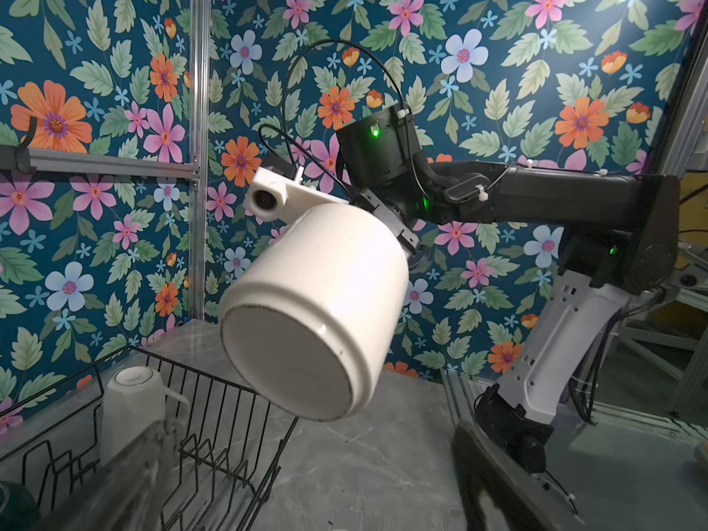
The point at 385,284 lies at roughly 15.6 cm from the camera.
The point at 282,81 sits 71.9 cm from the camera.
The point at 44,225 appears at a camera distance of 43.1 cm.
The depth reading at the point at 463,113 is 69.3 cm.
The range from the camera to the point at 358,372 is 13.3 cm.
